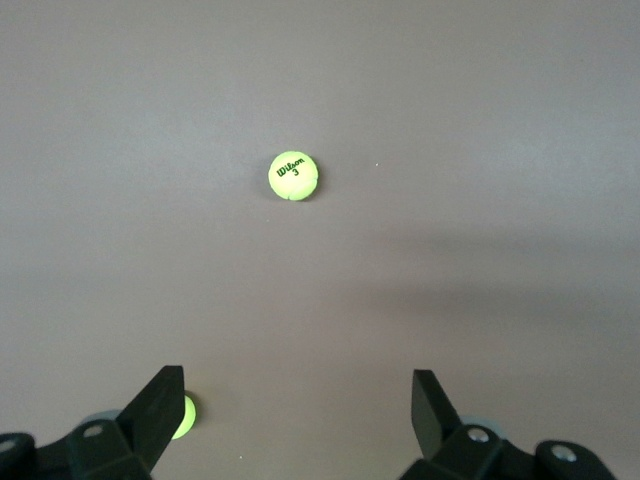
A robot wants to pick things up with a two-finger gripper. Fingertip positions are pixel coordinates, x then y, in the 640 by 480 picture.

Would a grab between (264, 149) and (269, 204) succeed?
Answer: No

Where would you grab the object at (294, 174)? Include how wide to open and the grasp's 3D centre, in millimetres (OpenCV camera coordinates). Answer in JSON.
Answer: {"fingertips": [[286, 205], [302, 146]], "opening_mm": 86, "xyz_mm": [-41, -97, 551]}

